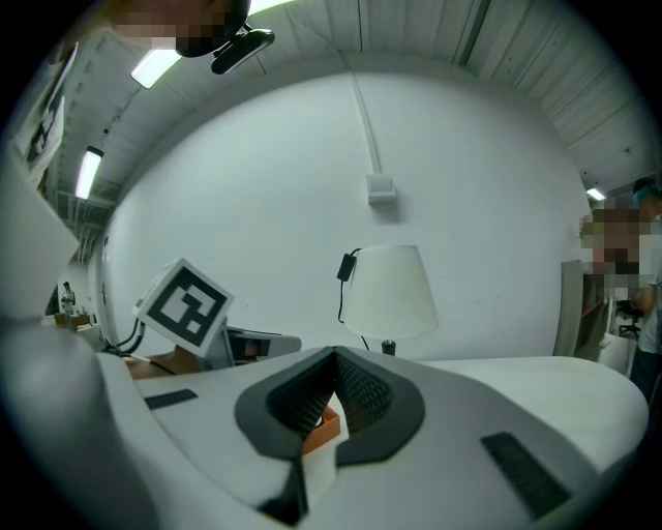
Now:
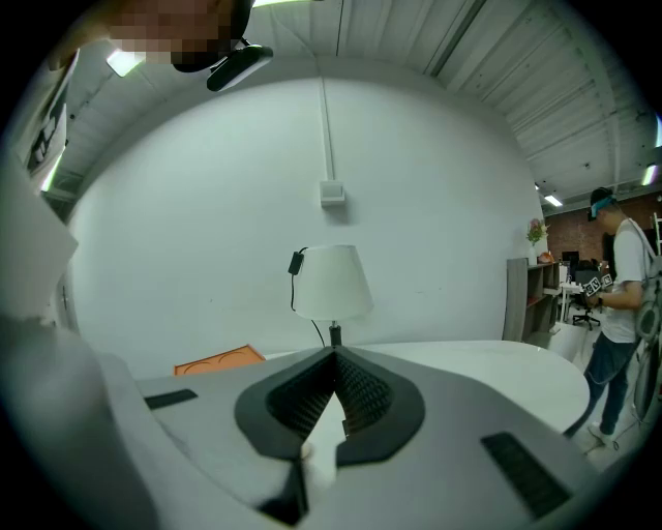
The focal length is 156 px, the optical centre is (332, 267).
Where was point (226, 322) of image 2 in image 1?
[262, 329]
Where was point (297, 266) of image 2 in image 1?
[348, 271]
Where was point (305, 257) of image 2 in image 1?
[358, 259]
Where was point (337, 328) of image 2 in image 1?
[392, 345]
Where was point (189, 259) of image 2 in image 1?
[226, 261]
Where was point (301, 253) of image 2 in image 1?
[353, 255]
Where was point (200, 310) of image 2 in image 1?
[235, 314]
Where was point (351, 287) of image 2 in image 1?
[416, 297]
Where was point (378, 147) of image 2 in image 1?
[423, 138]
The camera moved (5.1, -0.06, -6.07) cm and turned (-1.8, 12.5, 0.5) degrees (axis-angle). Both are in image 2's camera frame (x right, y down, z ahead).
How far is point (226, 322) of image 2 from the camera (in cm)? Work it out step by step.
Match in image 1: (262, 329)
Lens distortion: too large to triangulate
Depth by eye ≈ 53.6 cm
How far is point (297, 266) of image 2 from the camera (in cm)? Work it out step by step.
Match in image 1: (348, 271)
Lens distortion: small
Corrected for the turn = (348, 271) rotated by (1.8, -12.5, -0.5) degrees = (314, 266)
Shift in x = 314 − 297 = 17 px
Pixels from centre = 314 − 332 = -18 px
Depth = (focal length × move right − pixels from centre × move ahead) ÷ shift = (156 × 5.1 − (-18) × (-6.07)) ÷ 17 = (795.6 − 109.26) ÷ 17 = 686.34 ÷ 17 = 40.4 cm
